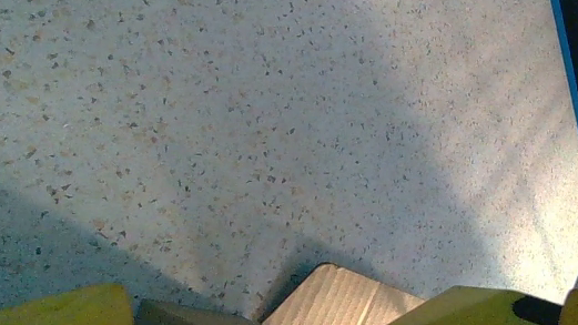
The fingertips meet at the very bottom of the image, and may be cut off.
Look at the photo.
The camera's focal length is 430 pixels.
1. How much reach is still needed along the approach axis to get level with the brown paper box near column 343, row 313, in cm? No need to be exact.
10 centimeters
